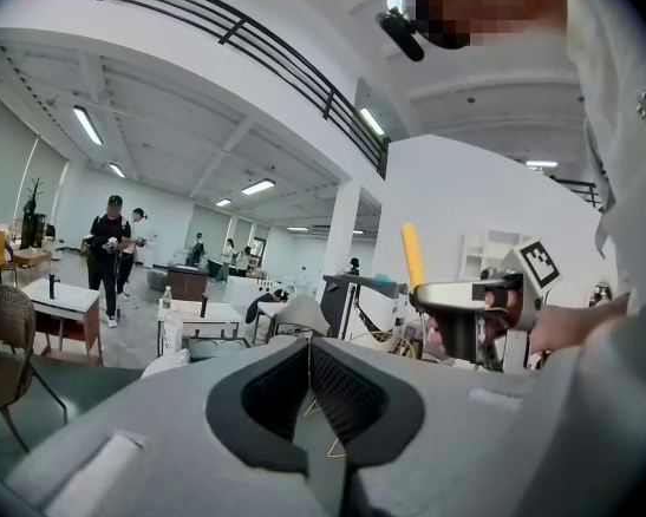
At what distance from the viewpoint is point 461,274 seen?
1.937 m

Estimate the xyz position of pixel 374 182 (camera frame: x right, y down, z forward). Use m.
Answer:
(0.866, -1.248, 2.732)

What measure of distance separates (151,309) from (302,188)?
11.918 feet

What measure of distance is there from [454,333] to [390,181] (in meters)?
3.264

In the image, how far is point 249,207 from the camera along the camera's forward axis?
4717 mm

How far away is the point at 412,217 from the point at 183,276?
413.9 centimetres

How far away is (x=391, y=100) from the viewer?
2.959 meters

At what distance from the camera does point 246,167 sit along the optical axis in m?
2.876

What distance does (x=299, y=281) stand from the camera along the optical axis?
549.0 centimetres

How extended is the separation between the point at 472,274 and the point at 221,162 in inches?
171.04

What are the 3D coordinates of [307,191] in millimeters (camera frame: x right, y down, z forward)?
(-313, -1398, 3549)

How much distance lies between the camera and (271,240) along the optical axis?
5095 millimetres

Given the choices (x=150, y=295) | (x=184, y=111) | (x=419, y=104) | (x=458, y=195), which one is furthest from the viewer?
(x=419, y=104)

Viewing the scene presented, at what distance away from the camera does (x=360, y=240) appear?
5611 mm

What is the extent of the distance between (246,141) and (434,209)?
2.906m

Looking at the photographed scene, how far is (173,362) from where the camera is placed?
0.450m

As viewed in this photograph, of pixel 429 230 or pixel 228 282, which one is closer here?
pixel 429 230

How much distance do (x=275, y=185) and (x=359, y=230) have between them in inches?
114.26

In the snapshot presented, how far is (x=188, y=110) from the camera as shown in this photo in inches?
54.68

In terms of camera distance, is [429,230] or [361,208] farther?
[361,208]

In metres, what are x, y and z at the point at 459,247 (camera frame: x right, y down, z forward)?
(1.859, -0.137, 2.097)

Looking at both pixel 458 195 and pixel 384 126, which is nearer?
pixel 458 195

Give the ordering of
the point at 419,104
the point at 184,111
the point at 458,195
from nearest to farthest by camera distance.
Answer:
the point at 184,111 → the point at 458,195 → the point at 419,104
